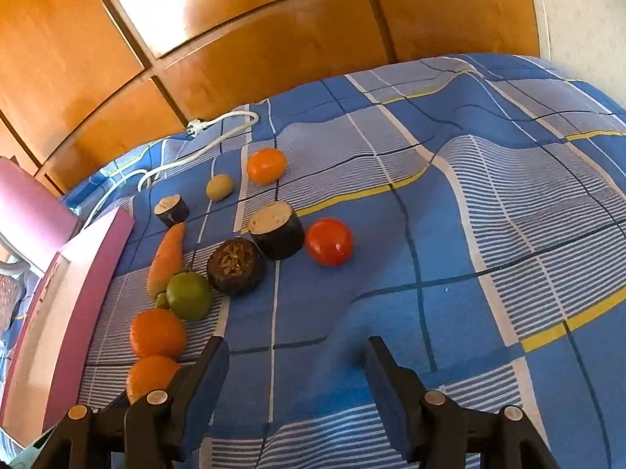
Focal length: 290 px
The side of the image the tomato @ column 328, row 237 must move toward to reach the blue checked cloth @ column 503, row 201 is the right.
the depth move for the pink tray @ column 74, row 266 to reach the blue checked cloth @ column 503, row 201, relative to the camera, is closer
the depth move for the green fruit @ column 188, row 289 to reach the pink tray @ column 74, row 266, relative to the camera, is farther
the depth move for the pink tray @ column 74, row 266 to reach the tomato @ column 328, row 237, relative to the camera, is closer
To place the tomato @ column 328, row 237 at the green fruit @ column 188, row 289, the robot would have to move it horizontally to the left in the image.
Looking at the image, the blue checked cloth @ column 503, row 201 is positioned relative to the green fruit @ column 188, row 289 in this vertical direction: up.
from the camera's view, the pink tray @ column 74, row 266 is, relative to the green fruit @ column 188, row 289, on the left.
